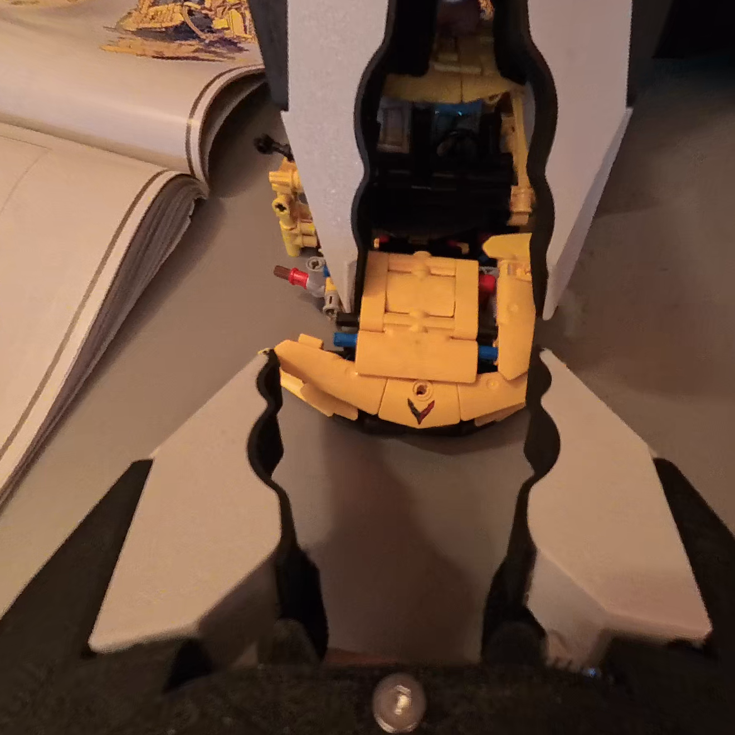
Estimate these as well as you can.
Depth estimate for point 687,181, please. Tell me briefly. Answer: Roughly 24.4 centimeters from the viewpoint.
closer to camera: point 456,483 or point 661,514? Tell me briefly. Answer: Point 661,514, by the look of it.
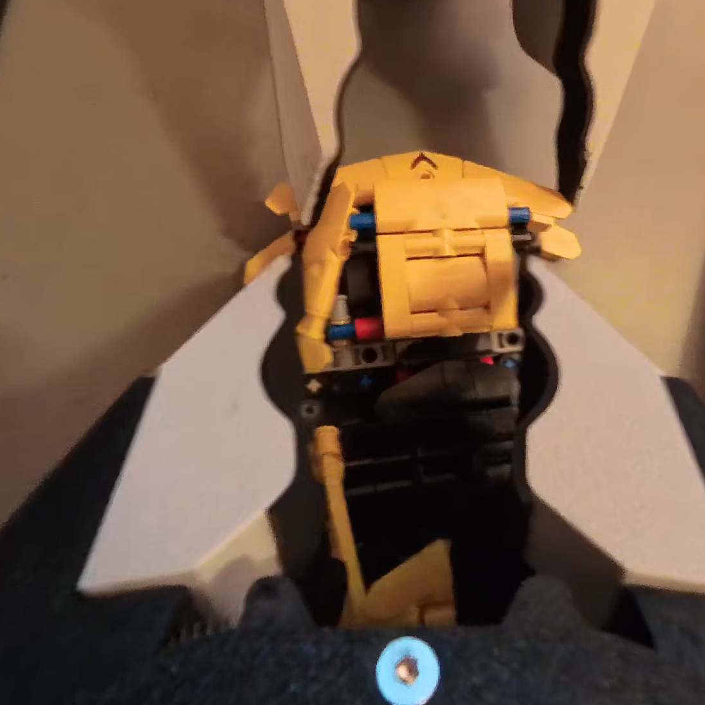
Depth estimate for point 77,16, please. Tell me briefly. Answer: Roughly 18.8 centimeters from the viewpoint.
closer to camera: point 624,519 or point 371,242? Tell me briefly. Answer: Point 624,519, by the look of it.
